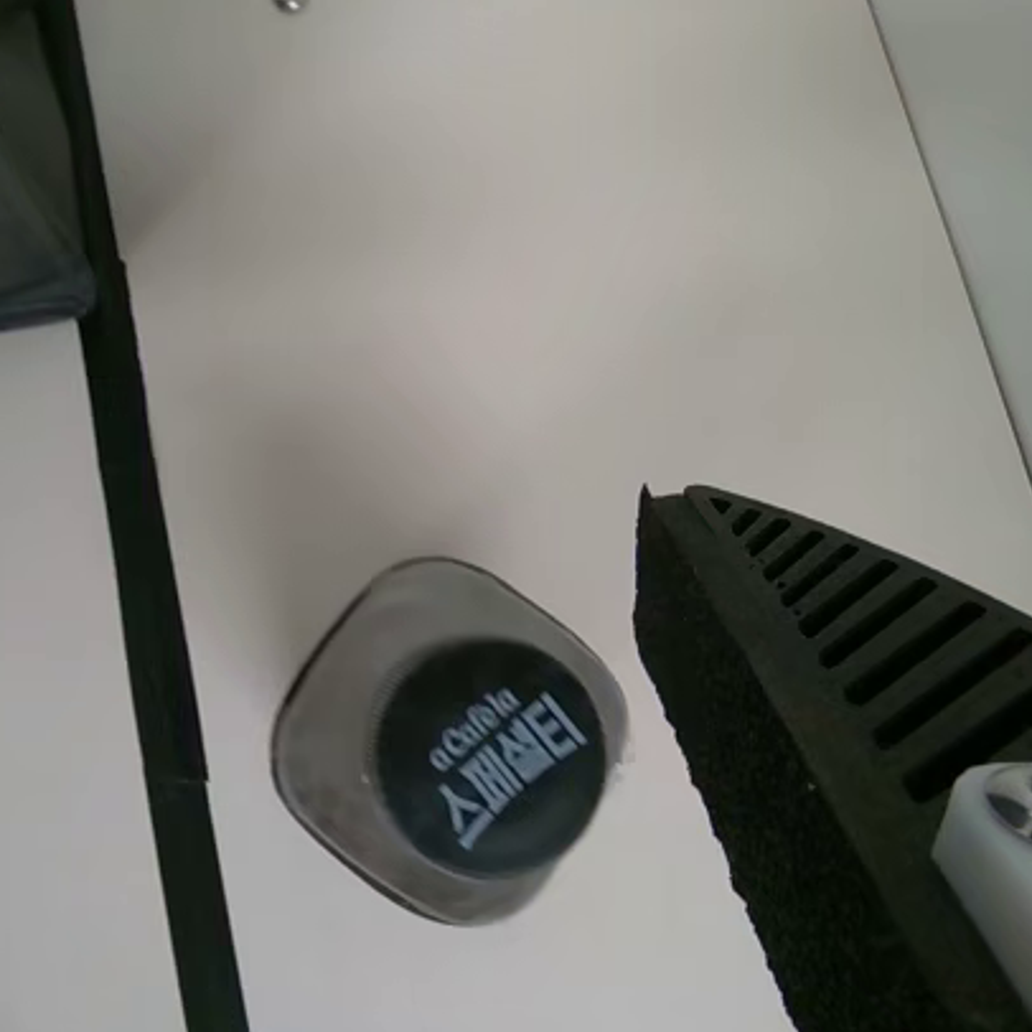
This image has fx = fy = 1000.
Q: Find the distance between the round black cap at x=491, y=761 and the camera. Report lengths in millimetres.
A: 164mm.
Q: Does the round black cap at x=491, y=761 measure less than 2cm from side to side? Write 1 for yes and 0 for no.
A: 0
